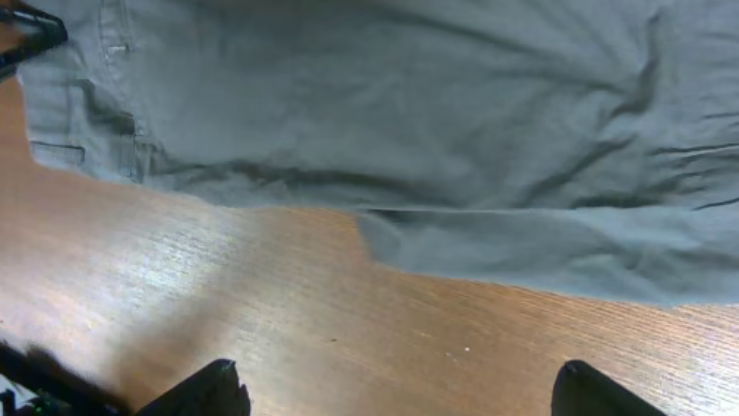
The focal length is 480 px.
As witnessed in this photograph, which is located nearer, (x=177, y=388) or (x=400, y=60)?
(x=177, y=388)

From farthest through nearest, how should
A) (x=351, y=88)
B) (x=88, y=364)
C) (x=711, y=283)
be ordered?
(x=88, y=364)
(x=351, y=88)
(x=711, y=283)

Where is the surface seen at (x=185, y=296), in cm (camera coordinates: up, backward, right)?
(-7.4, -40.2, -15.2)

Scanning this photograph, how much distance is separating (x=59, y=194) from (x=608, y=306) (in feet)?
1.544

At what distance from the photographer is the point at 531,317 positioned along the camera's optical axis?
0.904 feet

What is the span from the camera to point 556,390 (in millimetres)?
93

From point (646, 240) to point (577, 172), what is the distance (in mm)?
51

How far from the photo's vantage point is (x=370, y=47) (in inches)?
11.59

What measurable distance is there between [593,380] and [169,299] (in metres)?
0.394

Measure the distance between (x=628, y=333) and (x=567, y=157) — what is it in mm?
103

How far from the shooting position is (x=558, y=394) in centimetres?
9.2

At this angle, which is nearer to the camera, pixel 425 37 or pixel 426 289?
pixel 425 37

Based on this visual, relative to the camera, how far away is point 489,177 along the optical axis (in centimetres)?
27.3

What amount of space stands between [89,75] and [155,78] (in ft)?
0.247

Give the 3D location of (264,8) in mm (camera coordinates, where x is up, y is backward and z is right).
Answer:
(132, -320, -69)

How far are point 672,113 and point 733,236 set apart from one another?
0.225ft

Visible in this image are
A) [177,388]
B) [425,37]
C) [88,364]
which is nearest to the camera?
[177,388]

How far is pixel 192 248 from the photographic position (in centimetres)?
38.9

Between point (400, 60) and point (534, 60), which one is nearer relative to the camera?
point (534, 60)

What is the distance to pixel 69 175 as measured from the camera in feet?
1.460

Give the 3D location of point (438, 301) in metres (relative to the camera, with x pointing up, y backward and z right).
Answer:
(-0.059, -0.301, 0.044)

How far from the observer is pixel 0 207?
501 millimetres

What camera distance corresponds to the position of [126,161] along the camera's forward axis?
393 mm
